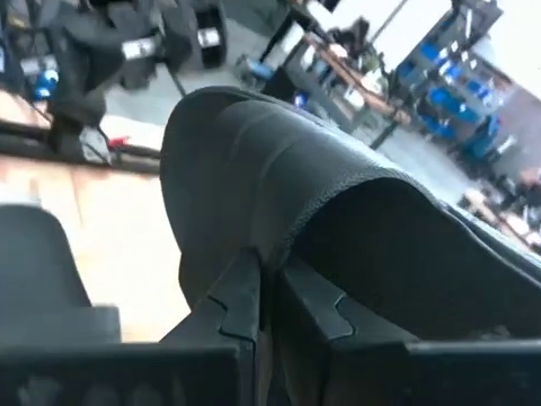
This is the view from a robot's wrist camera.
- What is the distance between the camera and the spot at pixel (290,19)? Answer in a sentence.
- The spot at pixel (290,19) is at a depth of 4.29 meters.
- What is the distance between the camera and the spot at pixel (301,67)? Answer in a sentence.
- The spot at pixel (301,67) is at a depth of 3.99 meters.
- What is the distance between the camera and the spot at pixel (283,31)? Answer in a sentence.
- The spot at pixel (283,31) is at a depth of 4.44 meters.
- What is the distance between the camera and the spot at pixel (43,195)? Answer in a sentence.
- The spot at pixel (43,195) is at a depth of 0.56 meters.
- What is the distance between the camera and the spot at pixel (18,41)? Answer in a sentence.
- The spot at pixel (18,41) is at a depth of 0.25 meters.
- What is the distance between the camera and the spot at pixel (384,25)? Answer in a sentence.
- The spot at pixel (384,25) is at a depth of 4.29 meters.
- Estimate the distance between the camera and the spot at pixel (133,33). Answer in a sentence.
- From the viewpoint of this photo, the spot at pixel (133,33) is 0.30 meters away.
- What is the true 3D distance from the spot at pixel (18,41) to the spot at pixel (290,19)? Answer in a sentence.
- In the real scene, the spot at pixel (18,41) and the spot at pixel (290,19) are separated by 4.54 meters, point to point.
